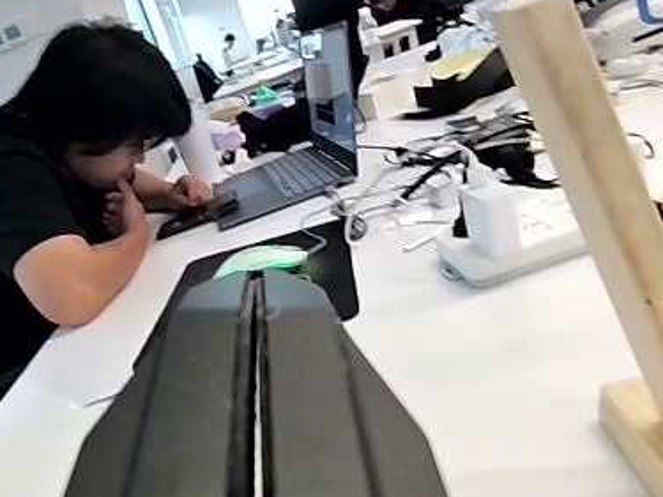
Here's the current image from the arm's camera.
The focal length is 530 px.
Q: In this picture, how far from the camera is point (213, 342)? Answer in a sentence.
A: Seen from the camera, point (213, 342) lies at a depth of 2.8 in.
Q: Calculate the distance from point (213, 342) to point (267, 112). Answer in a sentence.
A: The distance separating point (213, 342) and point (267, 112) is roughly 49.9 in.
Q: So how far away from us is point (649, 99) in this picture? Answer in a sentence.
A: Along the camera's viewing axis, point (649, 99) is 32.6 in out.
Q: Which object lies further away from the lens, point (273, 232) or point (267, 112)? Answer in a sentence.
A: Of the two, point (273, 232) and point (267, 112), the farther is point (267, 112).
Q: 4 in — is point (342, 344) closer than that to the camera? Return a boolean.
A: True
